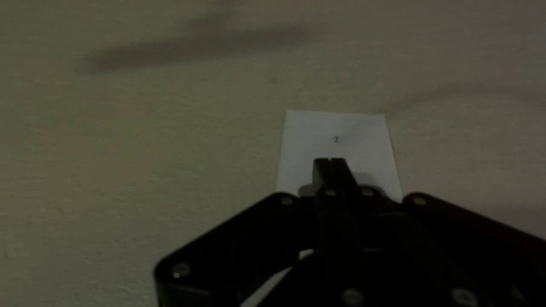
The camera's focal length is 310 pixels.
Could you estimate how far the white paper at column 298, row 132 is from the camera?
24 cm.
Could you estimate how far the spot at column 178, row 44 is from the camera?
34 cm.
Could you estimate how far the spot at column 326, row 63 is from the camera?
31 cm.
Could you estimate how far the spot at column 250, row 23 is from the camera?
37 cm.
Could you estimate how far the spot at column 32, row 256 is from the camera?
18 cm.
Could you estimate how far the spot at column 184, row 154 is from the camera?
23 cm.
